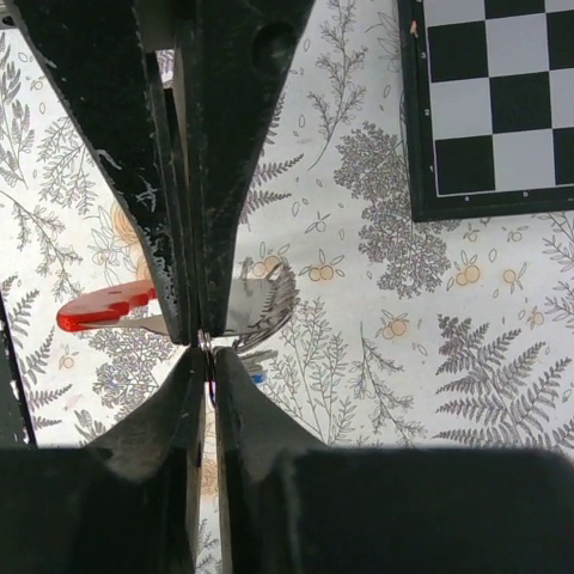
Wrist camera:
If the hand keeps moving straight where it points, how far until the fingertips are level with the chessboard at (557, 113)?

About 21 centimetres

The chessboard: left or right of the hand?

Right

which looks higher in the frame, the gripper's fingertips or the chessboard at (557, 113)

The chessboard at (557, 113)

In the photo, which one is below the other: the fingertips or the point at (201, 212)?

The fingertips

